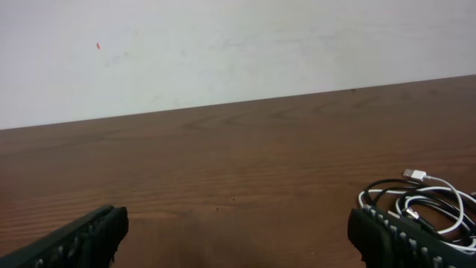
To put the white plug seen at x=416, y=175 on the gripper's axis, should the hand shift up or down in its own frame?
down
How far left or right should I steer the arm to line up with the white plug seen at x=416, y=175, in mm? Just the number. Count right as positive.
250
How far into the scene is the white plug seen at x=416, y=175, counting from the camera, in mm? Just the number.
339
